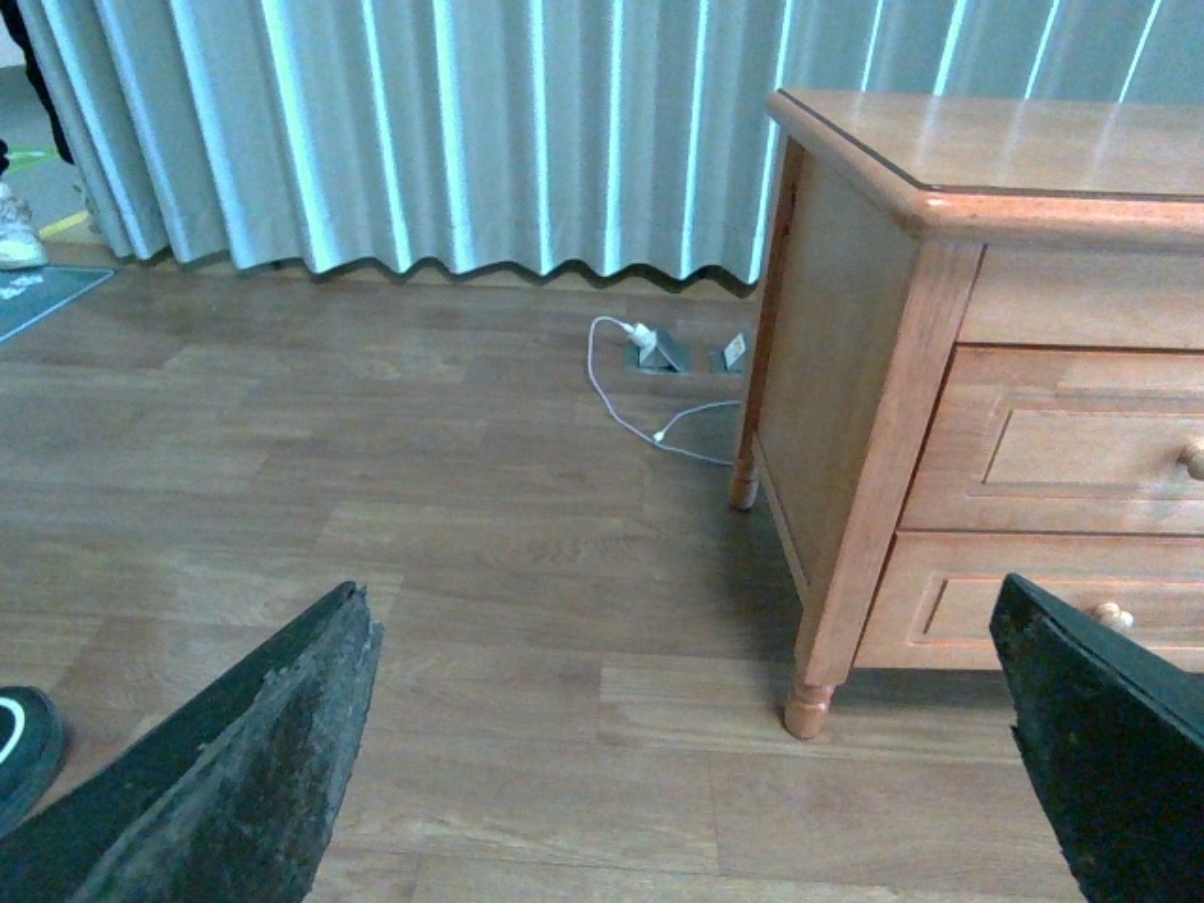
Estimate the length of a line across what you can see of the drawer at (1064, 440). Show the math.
Real size ≈ 17.9 cm
Edges: (927, 439), (1190, 442)
Size in pixels = √((1190 − 927)² + (442 − 439)²) = 263 px
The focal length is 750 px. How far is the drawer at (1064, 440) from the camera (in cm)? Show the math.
Depth = focal length × real size / size in pixels = 750 × 17.9 / 263 = 51.0 cm
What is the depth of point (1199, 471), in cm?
50.0
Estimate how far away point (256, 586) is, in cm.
88.6
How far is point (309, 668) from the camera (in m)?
0.08
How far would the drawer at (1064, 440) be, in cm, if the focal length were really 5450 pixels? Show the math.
Depth = focal length × real size / size in pixels = 5450 × 17.9 / 263 = 370.9 cm
